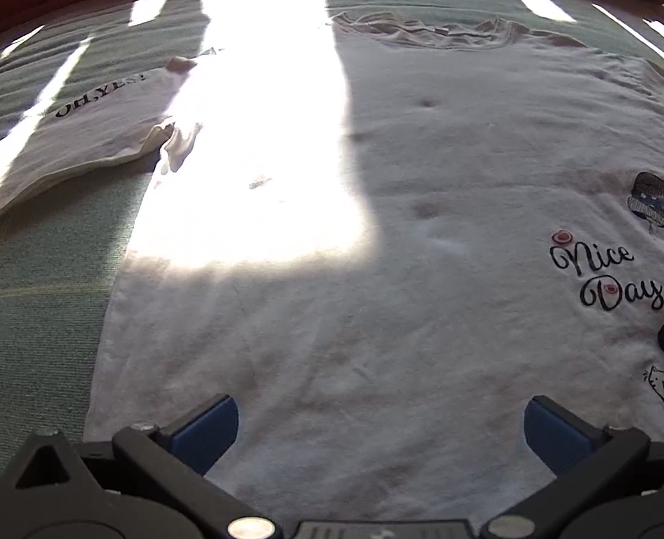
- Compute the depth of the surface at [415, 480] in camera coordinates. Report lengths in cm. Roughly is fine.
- Depth: 15 cm.
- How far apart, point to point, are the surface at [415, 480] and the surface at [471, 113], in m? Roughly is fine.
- They're about 0.25 m apart.
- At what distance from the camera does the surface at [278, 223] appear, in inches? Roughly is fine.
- It's roughly 9 in from the lens.
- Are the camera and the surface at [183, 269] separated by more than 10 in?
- No.
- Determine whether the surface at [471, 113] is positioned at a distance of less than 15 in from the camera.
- Yes.
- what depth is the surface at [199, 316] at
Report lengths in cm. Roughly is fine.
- It's about 20 cm away.
